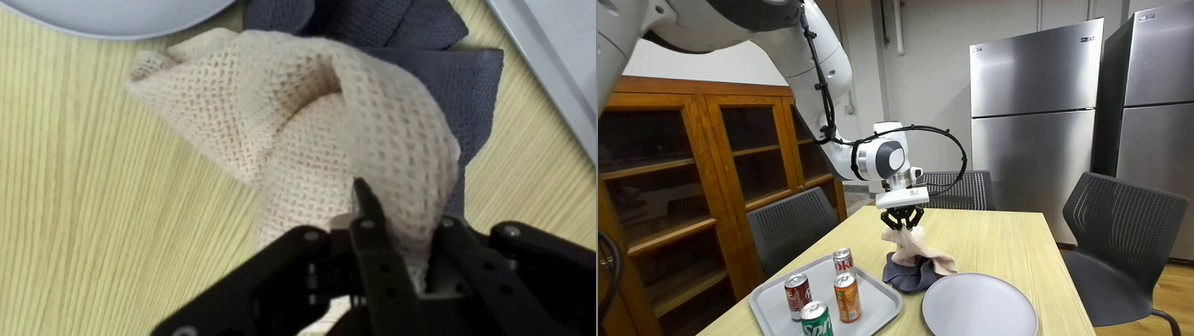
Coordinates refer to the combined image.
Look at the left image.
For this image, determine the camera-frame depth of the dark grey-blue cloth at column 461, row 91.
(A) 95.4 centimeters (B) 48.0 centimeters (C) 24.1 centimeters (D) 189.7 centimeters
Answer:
C
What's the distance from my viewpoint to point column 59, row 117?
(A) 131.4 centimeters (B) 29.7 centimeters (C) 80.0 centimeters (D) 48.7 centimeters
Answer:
B
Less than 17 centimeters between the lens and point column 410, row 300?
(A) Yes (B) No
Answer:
A
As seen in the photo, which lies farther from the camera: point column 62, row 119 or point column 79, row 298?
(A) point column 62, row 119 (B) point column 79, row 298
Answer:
B
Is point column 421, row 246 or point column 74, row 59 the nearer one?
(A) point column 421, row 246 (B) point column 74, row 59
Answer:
A
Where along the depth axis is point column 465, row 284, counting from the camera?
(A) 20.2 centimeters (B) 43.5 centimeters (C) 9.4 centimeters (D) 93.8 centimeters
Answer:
C
